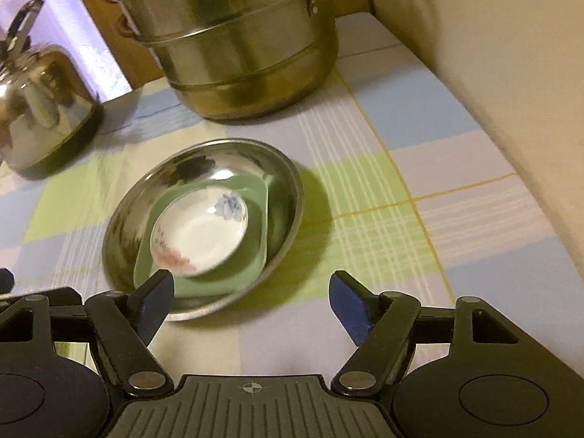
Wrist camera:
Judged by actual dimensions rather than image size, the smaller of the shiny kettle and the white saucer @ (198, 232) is the white saucer.
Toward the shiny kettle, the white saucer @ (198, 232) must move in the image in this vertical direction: up.
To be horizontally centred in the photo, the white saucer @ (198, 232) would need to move right.
